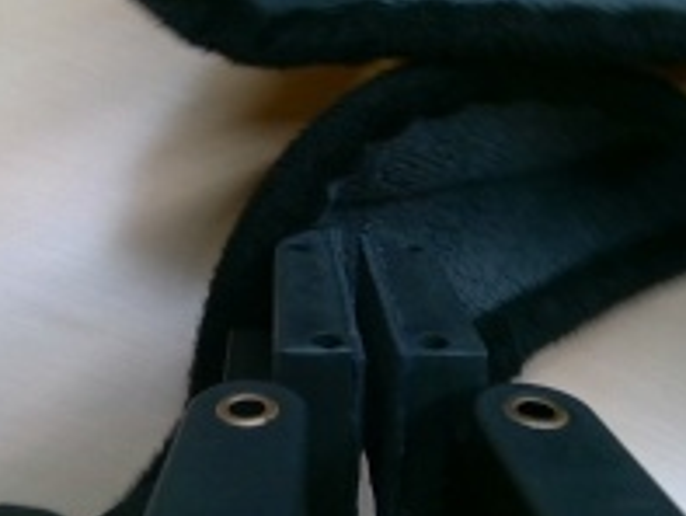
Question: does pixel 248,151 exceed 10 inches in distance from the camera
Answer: no

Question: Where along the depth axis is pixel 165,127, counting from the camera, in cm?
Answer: Looks like 13 centimetres.

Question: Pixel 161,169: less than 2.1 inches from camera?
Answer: no

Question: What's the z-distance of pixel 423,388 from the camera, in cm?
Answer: 7 centimetres from the camera.

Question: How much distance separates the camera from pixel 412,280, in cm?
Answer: Roughly 9 centimetres from the viewpoint.

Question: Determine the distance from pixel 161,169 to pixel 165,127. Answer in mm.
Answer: Around 9 millimetres.

